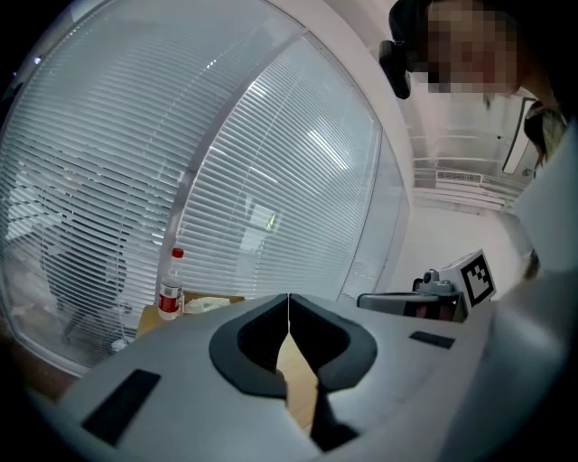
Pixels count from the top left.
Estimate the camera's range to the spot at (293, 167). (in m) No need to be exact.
0.55 m.

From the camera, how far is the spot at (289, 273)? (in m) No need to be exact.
The camera is 0.64 m from the spot at (289, 273).

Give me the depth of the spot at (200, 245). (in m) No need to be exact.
Looks like 0.40 m.

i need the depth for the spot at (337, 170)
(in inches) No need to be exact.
I'd say 28 in.

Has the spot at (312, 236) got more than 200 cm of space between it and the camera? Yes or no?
no

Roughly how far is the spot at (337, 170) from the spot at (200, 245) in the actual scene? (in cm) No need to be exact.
About 75 cm, straight-line.

